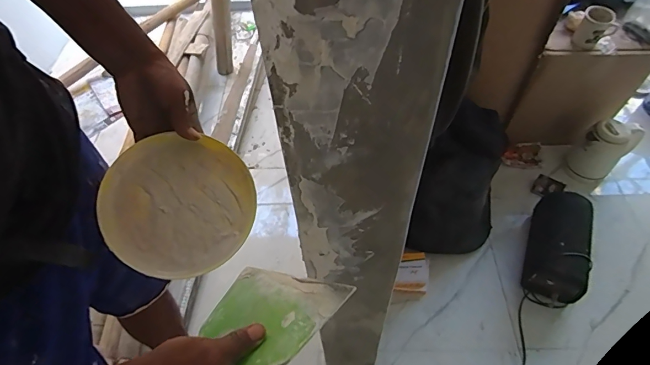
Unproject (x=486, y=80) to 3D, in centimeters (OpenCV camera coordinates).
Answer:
(46.8, -29.5, 113.1)

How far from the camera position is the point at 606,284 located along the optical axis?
1.186 m

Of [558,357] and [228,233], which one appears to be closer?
[228,233]

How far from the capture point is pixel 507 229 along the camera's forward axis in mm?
1284

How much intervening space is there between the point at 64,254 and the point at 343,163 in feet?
1.113

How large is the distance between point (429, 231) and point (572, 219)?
40.3cm

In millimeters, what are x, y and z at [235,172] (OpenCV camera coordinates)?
(-117, -13, 512)

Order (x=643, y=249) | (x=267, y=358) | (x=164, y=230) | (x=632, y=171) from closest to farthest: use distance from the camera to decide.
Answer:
(x=267, y=358), (x=164, y=230), (x=643, y=249), (x=632, y=171)

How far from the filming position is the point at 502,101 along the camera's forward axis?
118.5 centimetres

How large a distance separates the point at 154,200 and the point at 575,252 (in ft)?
3.619

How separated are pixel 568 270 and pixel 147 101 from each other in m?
1.133

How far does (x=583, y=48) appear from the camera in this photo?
1.146 metres

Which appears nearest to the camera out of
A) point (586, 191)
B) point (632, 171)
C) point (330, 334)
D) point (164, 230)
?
point (164, 230)

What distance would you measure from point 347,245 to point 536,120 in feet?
3.968

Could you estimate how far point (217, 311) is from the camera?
44.8 centimetres

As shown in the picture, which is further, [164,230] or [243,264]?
[243,264]

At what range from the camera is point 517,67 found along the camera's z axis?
110.9 cm

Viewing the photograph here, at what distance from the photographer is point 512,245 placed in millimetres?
1243

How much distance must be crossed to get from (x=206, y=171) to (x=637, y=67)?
1347 millimetres

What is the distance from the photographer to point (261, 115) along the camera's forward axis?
1.669 m

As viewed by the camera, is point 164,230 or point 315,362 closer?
point 164,230

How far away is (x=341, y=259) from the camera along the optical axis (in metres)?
0.487

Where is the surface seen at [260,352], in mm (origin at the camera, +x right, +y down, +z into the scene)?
(-61, 162, 372)
